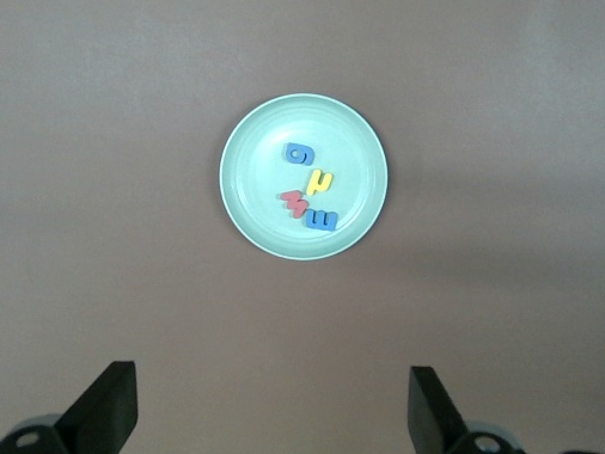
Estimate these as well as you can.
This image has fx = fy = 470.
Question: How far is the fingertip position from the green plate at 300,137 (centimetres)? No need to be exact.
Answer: 43 cm

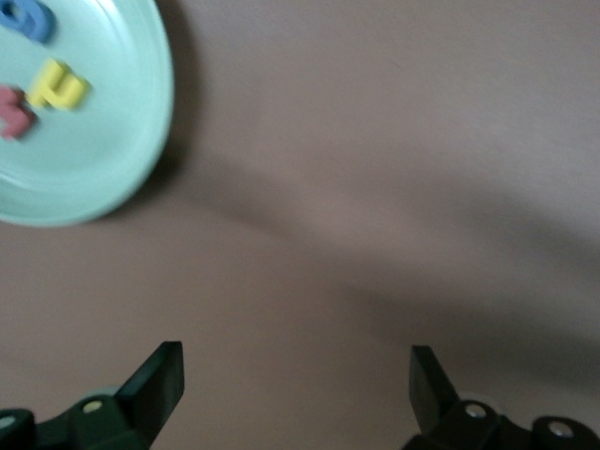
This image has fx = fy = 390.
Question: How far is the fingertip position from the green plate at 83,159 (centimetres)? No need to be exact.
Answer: 21 cm

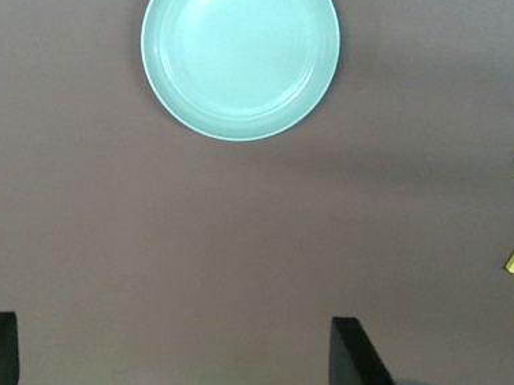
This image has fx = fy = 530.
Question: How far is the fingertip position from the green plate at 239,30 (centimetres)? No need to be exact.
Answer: 43 cm

